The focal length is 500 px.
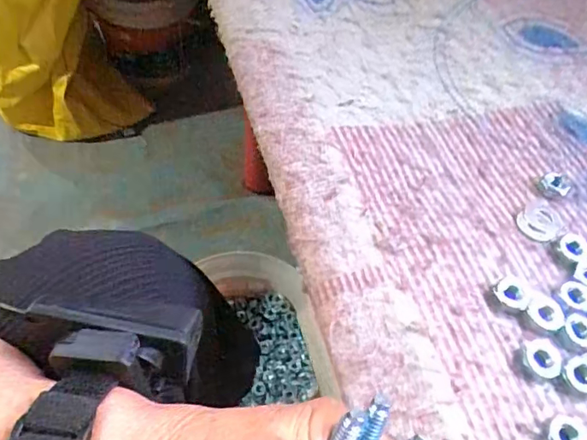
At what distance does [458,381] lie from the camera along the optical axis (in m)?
0.214

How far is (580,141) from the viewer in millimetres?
315

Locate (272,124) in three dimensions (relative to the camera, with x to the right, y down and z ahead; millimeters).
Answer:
(-13, -57, 295)

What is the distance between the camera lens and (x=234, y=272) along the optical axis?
0.620 meters

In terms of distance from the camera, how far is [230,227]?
2.772 feet

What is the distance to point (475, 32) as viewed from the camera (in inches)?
14.48

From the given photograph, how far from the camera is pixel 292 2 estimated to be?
358mm

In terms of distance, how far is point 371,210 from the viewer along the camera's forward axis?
0.851ft

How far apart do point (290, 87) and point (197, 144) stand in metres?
0.665

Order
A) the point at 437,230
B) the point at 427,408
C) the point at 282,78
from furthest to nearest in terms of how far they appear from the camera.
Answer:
1. the point at 282,78
2. the point at 437,230
3. the point at 427,408

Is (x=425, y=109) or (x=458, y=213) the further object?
(x=425, y=109)

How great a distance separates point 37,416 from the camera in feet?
0.579

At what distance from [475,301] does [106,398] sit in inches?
6.67

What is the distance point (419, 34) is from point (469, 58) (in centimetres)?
4.1

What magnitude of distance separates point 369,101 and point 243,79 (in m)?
0.082

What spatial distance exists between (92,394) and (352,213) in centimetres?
14.4

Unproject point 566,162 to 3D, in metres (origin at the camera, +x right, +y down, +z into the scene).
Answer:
(0.167, -0.035, 0.305)

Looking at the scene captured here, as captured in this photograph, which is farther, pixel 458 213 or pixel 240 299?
pixel 240 299

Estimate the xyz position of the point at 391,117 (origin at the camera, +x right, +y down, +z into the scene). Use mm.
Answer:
(61, -64, 311)

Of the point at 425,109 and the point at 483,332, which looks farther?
the point at 425,109

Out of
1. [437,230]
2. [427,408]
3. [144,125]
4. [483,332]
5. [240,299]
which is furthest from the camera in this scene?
[144,125]

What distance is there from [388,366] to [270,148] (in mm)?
138

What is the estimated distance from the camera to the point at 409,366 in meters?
0.217
